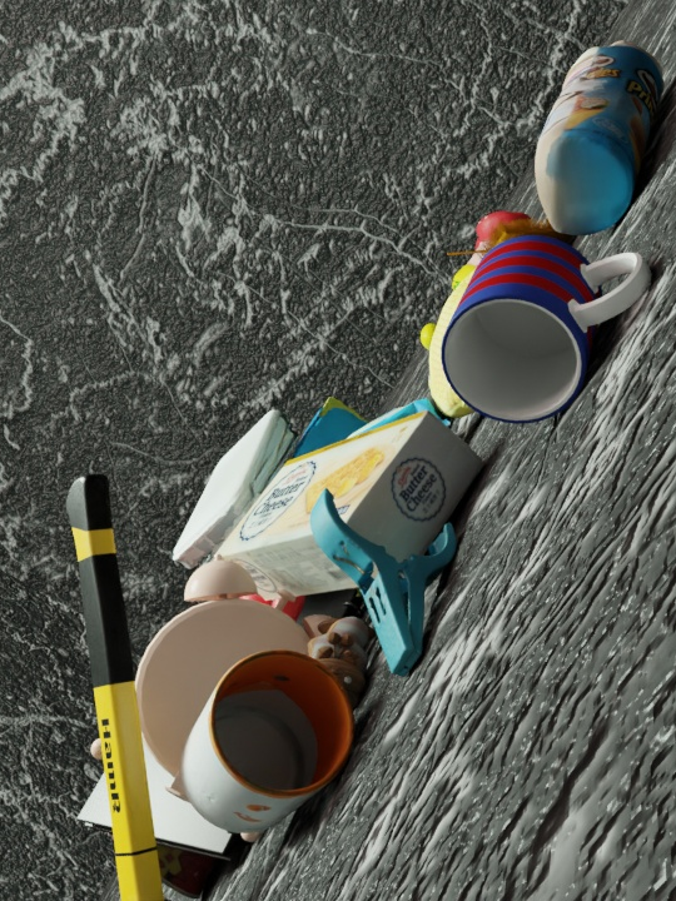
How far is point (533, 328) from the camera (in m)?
0.566
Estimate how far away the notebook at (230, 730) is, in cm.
90.7
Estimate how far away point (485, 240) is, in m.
1.022
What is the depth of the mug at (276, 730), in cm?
66.8
